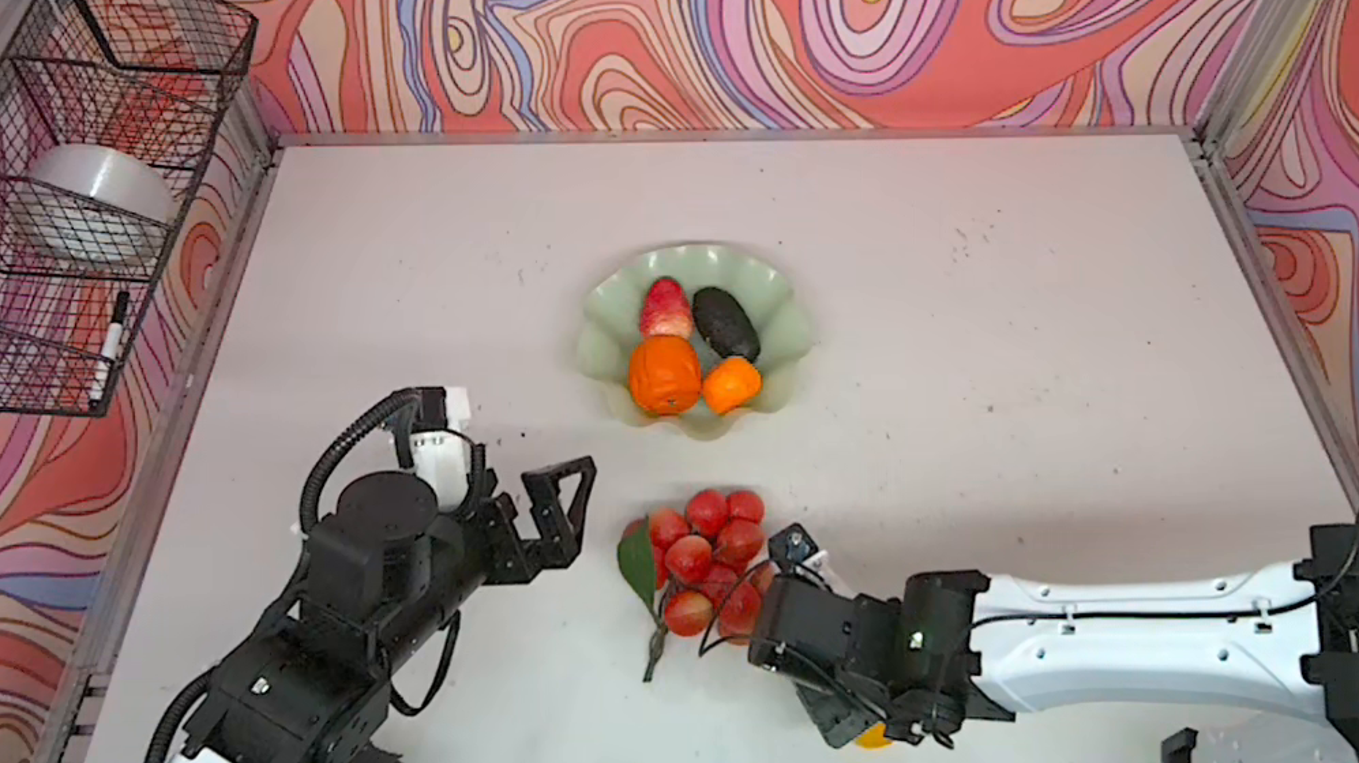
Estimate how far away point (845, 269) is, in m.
1.105
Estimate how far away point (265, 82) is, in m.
1.204
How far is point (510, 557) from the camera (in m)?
0.668
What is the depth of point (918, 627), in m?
0.595
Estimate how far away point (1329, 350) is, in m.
1.074
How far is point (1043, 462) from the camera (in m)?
0.964
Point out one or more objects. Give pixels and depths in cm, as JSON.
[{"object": "silver tape roll", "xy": [86, 187], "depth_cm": 75.7}]
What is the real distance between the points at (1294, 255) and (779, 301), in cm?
60.2
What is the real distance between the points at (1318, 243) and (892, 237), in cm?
45.4
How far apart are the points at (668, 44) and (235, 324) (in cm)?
57.4
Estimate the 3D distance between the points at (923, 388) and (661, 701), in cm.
39.4
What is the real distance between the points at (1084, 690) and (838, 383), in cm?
50.2
